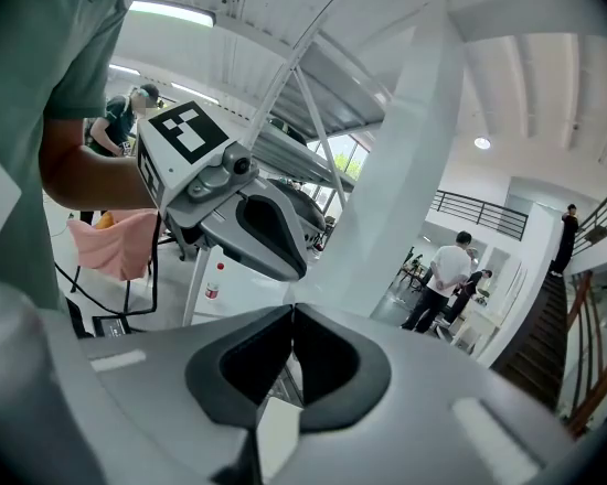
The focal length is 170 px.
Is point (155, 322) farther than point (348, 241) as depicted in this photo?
Yes

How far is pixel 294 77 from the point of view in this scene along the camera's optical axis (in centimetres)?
64.6

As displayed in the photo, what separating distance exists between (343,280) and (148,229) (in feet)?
3.89

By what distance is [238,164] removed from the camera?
0.470 feet

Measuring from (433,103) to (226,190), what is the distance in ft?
2.51

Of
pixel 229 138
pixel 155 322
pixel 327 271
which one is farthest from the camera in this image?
pixel 155 322

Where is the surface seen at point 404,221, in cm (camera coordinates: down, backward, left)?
(-7.2, -55.2, -36.3)

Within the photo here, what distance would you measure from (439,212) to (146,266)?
20.374ft

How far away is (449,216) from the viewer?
391.5cm

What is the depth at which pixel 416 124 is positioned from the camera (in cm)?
43.8

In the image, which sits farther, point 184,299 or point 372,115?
point 184,299

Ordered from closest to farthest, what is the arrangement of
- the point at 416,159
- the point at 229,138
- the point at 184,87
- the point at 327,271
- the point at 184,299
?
1. the point at 229,138
2. the point at 416,159
3. the point at 327,271
4. the point at 184,299
5. the point at 184,87

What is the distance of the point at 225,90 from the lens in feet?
8.19

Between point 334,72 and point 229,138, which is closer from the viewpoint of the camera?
point 229,138

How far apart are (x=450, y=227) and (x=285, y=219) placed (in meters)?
5.55

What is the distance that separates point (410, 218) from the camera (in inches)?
22.03

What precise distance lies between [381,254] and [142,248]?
4.639 ft

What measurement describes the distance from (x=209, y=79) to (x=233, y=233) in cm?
432.7

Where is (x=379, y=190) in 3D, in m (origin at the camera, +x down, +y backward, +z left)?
(-0.178, -0.538, -0.263)

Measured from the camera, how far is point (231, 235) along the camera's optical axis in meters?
0.14

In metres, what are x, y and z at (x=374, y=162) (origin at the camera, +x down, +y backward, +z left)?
(-0.301, -0.574, -0.275)

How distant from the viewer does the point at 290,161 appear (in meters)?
0.83

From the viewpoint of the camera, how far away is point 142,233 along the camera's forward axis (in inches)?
32.31
